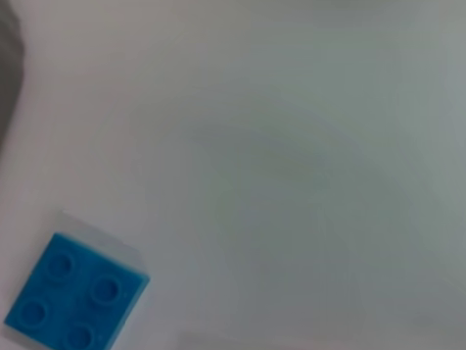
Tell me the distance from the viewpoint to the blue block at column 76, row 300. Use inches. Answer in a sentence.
The blue block at column 76, row 300 sits 7.2 inches from the camera.
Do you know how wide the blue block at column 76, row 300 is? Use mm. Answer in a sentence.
To fit around the blue block at column 76, row 300, the fingers should spread 31 millimetres.
